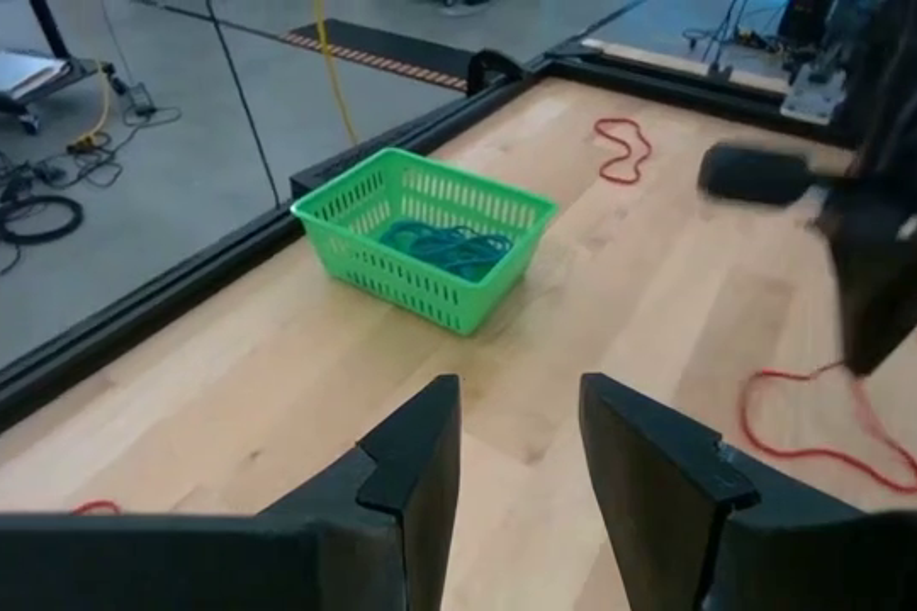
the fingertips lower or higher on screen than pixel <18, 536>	higher
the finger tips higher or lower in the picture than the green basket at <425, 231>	lower
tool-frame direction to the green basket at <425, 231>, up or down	down
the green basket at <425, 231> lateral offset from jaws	4.5 cm left
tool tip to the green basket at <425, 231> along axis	33.2 cm
